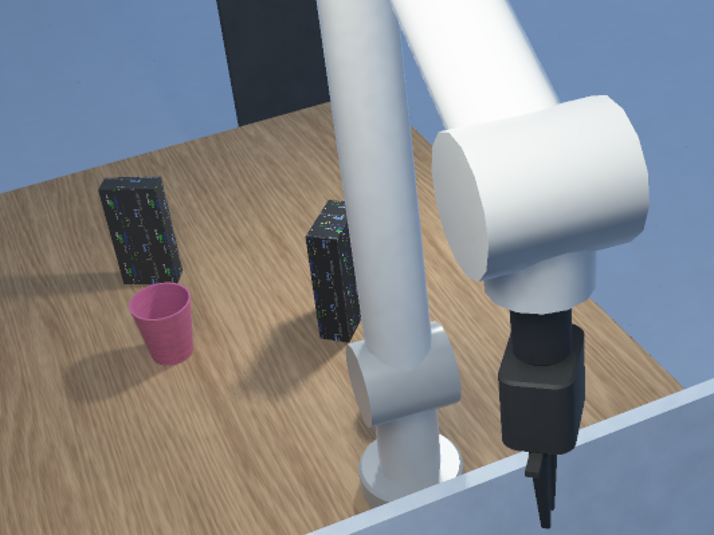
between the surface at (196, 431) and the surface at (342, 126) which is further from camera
the surface at (196, 431)
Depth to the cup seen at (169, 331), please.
about 1.48 metres
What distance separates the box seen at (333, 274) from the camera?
about 1.46 metres
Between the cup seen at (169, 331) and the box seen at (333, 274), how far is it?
about 0.24 metres
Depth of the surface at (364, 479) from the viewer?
about 1.27 metres
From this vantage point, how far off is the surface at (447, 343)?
about 1.17 metres
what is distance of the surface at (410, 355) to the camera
about 1.15 metres
